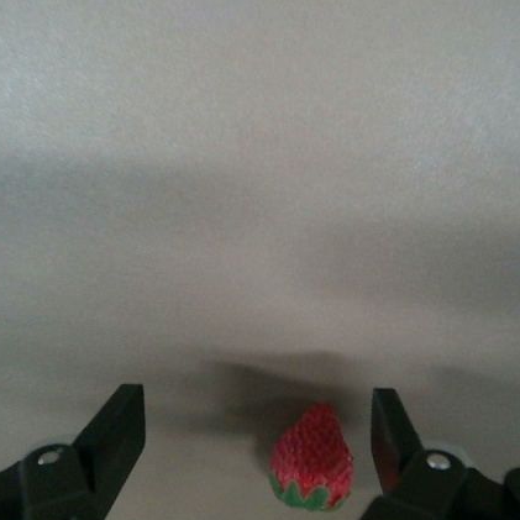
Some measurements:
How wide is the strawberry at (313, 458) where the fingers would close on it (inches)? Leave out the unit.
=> 1.1
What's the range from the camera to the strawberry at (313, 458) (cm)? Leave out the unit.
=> 16.4
